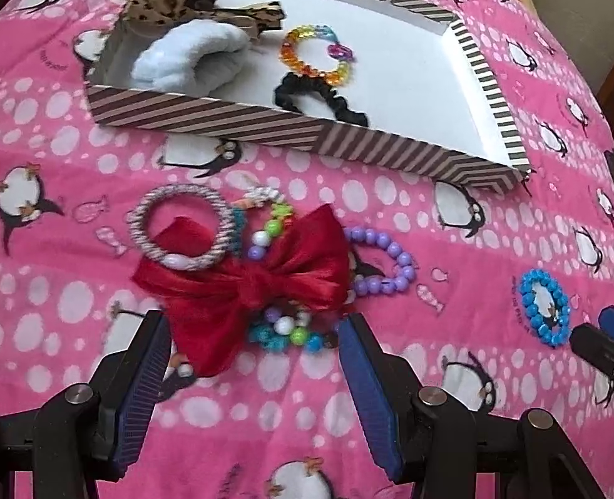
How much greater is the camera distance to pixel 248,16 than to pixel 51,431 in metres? 0.200 metres
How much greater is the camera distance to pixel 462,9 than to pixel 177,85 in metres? 0.211 metres
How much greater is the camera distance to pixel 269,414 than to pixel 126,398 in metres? 0.109 metres
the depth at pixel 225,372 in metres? 0.184 metres
